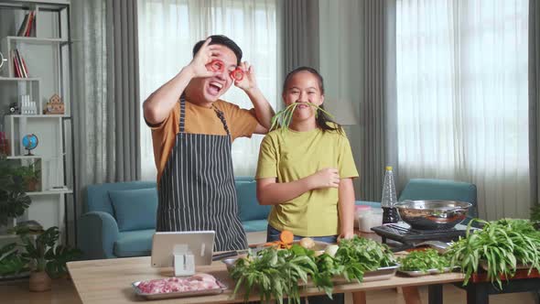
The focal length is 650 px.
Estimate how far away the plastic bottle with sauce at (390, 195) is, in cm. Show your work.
Endpoints: (387, 166), (390, 223)
Actual size ≈ 28.1 cm
Size in pixels = √((390 - 387)² + (223 - 166)²) = 57 px
Depth = focal length × actual size / size in pixels = 650 × 28.1 / 57 = 320.4 cm
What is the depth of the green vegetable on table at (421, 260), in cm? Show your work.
Endpoints: (398, 262), (448, 259)
Actual size ≈ 15.2 cm
Size in pixels = √((448 - 398)² + (262 - 259)²) = 50 px
Depth = focal length × actual size / size in pixels = 650 × 15.2 / 50 = 197.6 cm
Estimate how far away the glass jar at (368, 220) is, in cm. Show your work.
Endpoints: (370, 207), (370, 232)
Actual size ≈ 11.8 cm
Size in pixels = 232 - 207 = 25 px
Depth = focal length × actual size / size in pixels = 650 × 11.8 / 25 = 306.8 cm
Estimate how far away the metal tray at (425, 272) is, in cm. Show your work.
Endpoints: (396, 272), (453, 270)
Actual size ≈ 16.8 cm
Size in pixels = √((453 - 396)² + (272 - 270)²) = 57 px
Depth = focal length × actual size / size in pixels = 650 × 16.8 / 57 = 191.6 cm
